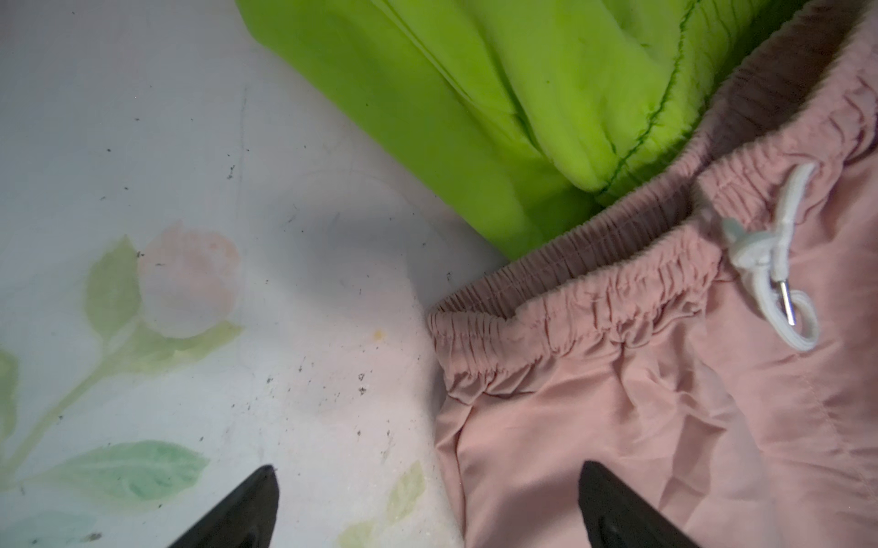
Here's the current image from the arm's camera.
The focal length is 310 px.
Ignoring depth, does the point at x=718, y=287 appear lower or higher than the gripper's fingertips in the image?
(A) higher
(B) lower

(A) higher

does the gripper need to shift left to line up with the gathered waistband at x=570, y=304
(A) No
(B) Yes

(A) No

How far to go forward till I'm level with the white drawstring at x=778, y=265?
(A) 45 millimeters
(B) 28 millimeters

(A) 45 millimeters

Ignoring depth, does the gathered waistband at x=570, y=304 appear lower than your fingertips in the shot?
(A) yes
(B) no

(B) no

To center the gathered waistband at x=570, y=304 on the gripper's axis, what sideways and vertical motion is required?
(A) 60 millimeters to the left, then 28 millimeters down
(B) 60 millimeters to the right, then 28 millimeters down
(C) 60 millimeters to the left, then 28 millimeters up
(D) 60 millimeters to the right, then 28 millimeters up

(D) 60 millimeters to the right, then 28 millimeters up

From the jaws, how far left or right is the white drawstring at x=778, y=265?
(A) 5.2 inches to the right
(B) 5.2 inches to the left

(A) 5.2 inches to the right

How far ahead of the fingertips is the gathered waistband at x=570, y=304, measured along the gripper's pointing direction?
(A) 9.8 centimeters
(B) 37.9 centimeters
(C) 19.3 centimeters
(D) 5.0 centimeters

(D) 5.0 centimeters

